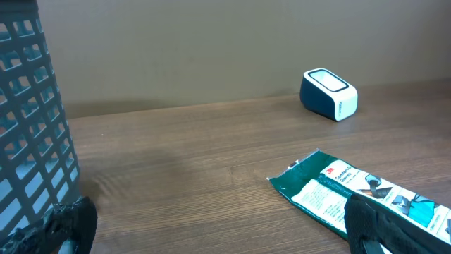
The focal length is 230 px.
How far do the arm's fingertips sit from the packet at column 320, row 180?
11.0 inches.
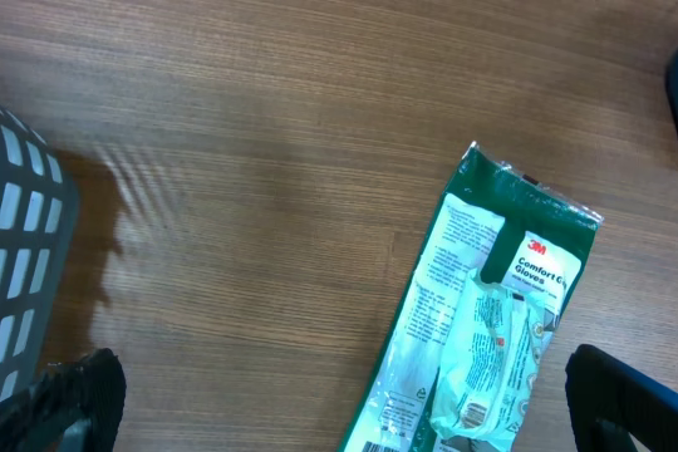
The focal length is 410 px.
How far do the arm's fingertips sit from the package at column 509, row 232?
10.4 inches.
